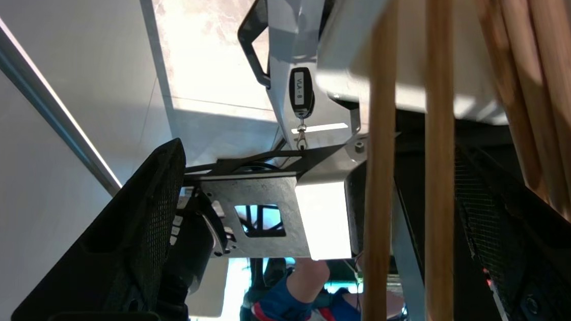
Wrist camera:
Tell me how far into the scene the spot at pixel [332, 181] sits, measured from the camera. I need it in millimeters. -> ~328 millimeters.
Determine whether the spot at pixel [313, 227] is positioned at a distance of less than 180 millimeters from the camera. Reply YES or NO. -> NO.
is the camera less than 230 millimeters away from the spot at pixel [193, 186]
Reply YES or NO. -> NO.
